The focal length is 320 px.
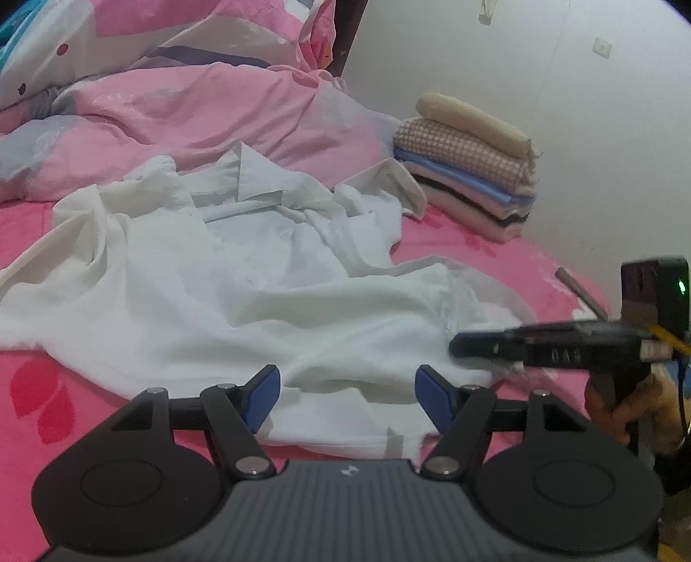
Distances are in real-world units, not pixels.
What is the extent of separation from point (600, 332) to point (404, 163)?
1.851 feet

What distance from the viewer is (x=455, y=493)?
0.052m

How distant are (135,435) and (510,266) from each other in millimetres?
563

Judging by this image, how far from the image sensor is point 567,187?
110.8cm

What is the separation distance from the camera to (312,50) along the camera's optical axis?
0.578m

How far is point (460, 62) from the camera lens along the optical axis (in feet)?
4.007

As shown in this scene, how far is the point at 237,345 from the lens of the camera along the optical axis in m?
0.199

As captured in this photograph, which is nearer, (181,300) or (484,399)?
(484,399)

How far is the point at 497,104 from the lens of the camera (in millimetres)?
1191

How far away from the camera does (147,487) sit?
1.88 inches

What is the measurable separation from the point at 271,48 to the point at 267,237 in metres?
0.417

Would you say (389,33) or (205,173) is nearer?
(205,173)

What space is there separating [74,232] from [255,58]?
1.531 feet

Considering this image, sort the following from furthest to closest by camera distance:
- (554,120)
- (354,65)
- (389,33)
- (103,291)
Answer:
(354,65)
(389,33)
(554,120)
(103,291)

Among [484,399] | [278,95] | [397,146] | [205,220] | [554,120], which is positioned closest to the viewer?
[484,399]

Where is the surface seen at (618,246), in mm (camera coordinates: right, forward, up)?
(1169, 1012, 214)

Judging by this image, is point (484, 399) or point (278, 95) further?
point (278, 95)

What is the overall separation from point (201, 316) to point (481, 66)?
1.654 meters

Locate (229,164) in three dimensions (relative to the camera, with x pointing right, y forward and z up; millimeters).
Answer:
(-157, 384, 176)

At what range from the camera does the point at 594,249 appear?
3.595 feet

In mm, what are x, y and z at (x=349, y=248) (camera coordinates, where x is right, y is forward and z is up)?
(2, 346, 51)

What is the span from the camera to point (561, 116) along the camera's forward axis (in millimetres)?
1020

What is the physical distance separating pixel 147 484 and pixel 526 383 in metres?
0.311
